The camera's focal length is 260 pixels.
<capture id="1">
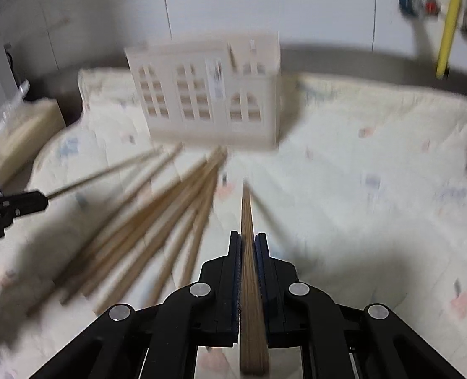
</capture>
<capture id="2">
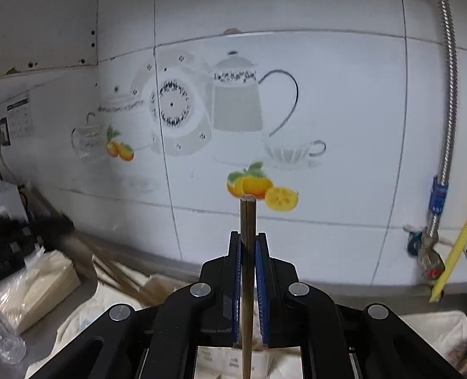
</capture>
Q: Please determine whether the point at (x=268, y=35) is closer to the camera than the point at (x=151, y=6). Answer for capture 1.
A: yes
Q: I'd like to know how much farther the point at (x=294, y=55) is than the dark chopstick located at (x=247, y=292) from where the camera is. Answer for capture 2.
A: Approximately 150 mm.
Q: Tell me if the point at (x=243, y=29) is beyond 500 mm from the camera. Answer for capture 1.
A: no
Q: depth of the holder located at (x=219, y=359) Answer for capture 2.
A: 309 mm or so.
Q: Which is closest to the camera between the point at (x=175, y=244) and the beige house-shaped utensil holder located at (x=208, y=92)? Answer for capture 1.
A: The point at (x=175, y=244) is nearer the lens.
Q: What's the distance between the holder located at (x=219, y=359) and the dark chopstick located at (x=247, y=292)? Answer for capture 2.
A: My estimate is 274 mm.
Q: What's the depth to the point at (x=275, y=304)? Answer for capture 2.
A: 76 mm from the camera.
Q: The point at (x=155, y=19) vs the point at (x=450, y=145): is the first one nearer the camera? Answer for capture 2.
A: no
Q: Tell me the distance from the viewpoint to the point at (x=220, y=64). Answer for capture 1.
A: I'd estimate 251 mm.
